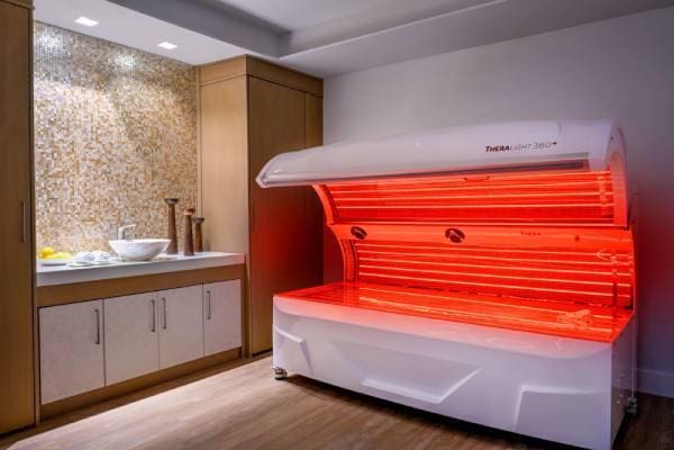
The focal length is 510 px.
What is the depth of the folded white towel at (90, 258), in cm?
320.7
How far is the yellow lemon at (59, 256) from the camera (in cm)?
310.5
